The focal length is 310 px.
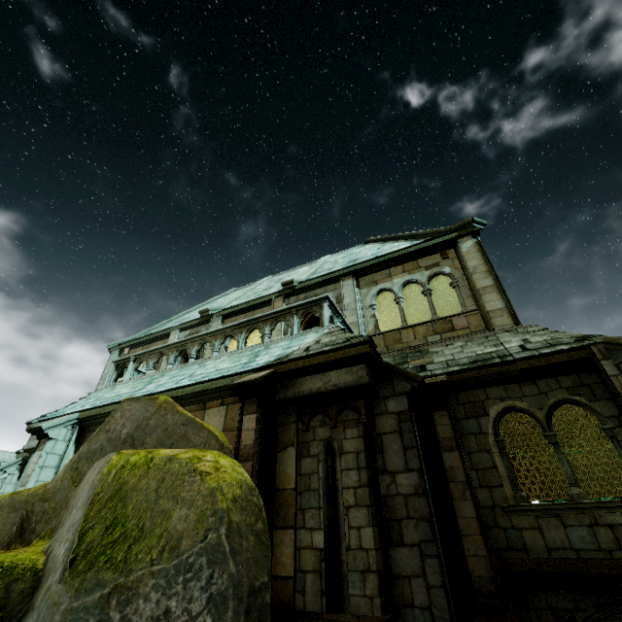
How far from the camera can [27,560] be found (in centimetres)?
278

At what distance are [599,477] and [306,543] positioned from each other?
683 centimetres

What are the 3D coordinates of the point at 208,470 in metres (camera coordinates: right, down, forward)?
(-1.05, 1.63, 3.17)

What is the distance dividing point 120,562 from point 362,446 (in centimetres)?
409

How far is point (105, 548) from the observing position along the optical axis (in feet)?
8.30

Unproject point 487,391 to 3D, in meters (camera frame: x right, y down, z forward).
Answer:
(4.06, 1.84, 7.15)

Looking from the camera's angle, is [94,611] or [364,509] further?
[364,509]

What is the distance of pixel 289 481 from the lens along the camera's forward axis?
5.85 metres

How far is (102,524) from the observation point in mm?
2719

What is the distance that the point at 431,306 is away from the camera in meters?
10.2

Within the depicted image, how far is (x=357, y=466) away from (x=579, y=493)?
407 cm

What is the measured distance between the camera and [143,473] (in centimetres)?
320

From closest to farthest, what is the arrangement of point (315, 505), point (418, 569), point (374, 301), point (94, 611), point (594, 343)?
point (94, 611), point (418, 569), point (315, 505), point (594, 343), point (374, 301)

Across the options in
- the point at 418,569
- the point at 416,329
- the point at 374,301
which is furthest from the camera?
the point at 374,301

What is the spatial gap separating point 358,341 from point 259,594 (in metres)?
4.44

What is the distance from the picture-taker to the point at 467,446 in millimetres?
6750

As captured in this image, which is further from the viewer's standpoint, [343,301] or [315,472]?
[343,301]

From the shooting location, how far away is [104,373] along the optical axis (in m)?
16.3

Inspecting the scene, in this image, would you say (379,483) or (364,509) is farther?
(379,483)

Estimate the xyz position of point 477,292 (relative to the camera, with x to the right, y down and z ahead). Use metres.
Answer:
(5.15, -0.59, 9.61)

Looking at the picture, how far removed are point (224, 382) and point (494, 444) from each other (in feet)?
20.1

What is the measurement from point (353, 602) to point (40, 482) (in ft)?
28.1

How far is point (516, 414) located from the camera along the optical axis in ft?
22.3
